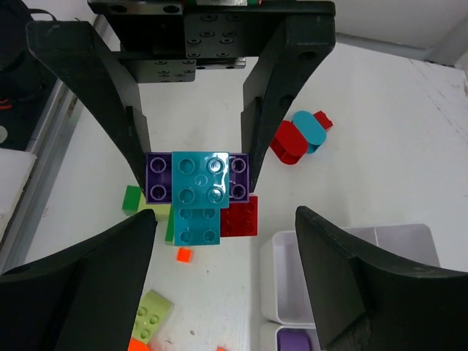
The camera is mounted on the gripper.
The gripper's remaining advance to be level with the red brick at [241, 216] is 3.6 cm.
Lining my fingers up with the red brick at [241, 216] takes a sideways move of 1.0 cm right.
